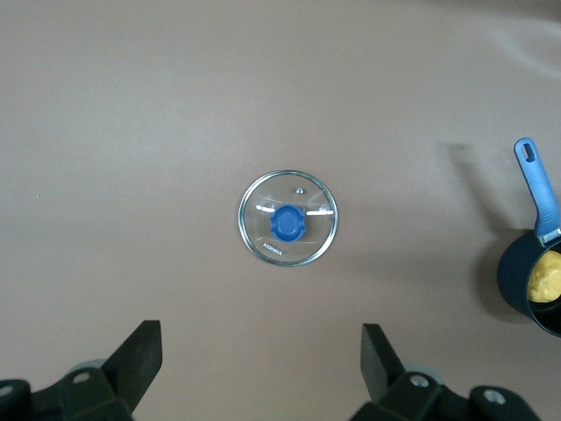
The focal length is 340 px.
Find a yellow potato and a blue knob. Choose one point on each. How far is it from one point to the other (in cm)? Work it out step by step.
Yellow potato: pixel (544, 287), depth ≈ 55.8 cm
Blue knob: pixel (287, 219), depth ≈ 54.3 cm
Difference in the image plane ≈ 44.2 cm
Depth difference = 55.8 − 54.3 = 1.5 cm
Straight-line distance = √(difference in the image plane² + depth difference²) = √(44.2² + 1.5²) = 44.2 cm
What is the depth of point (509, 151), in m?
0.589
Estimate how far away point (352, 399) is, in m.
0.642
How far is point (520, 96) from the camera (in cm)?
57.9
